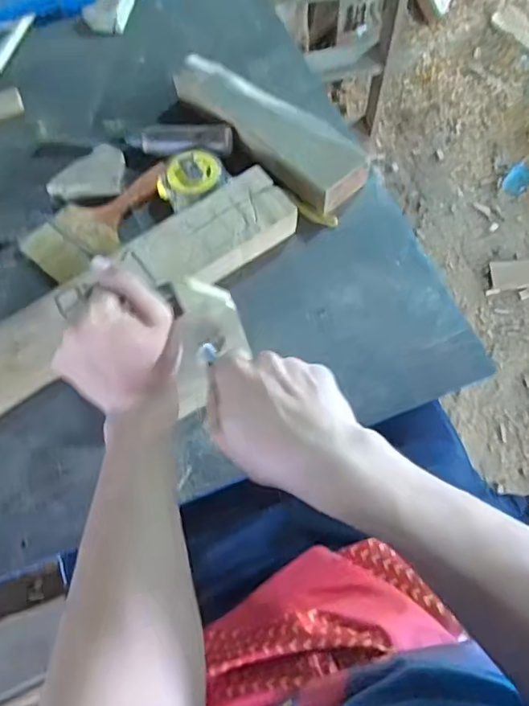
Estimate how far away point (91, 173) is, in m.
0.59
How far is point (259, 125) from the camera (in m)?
0.58
